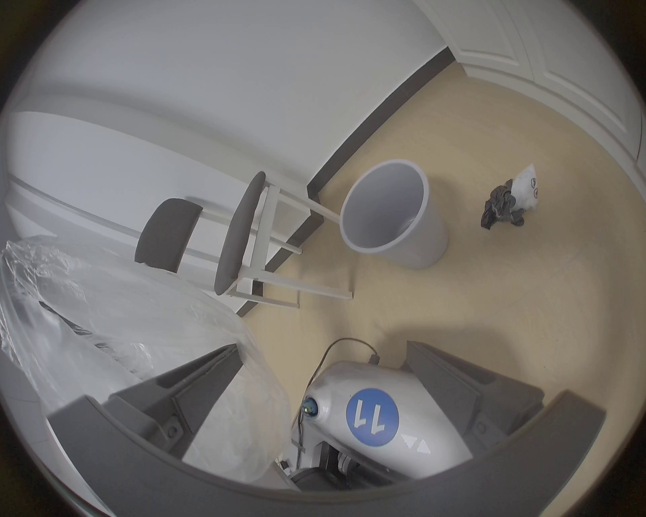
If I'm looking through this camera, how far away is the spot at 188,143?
roughly 571 millimetres
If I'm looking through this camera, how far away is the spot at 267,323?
roughly 1162 millimetres
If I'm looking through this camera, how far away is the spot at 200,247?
roughly 964 millimetres
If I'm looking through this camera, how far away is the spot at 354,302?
roughly 628 millimetres
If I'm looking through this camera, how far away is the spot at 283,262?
roughly 1207 millimetres
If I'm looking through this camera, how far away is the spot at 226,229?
roughly 887 millimetres
